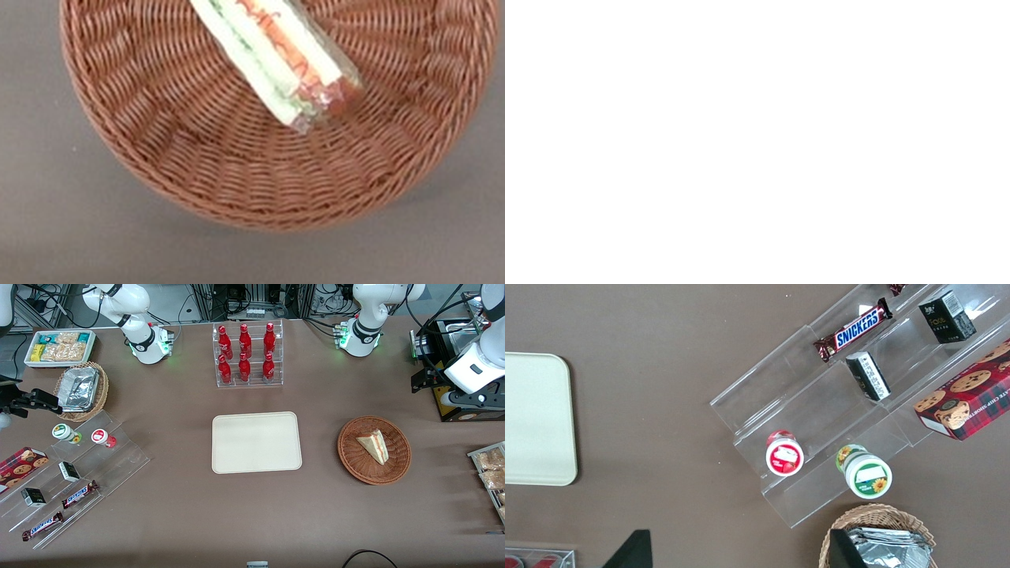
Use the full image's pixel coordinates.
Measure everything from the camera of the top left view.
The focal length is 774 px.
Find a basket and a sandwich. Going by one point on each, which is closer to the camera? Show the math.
Basket: at (134, 90), depth ≈ 56.2 cm
Sandwich: at (267, 35), depth ≈ 47.4 cm
Comparison: 47.4 < 56.2
Closer to the camera: sandwich
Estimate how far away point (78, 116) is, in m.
0.594
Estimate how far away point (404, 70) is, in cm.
56.2
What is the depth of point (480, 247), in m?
0.620
